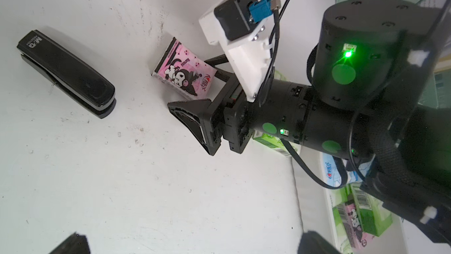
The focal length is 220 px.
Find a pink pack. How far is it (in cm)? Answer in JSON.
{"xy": [182, 71], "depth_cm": 30.4}
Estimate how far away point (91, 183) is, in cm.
25.3
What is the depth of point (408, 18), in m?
0.142
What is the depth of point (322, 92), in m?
0.180
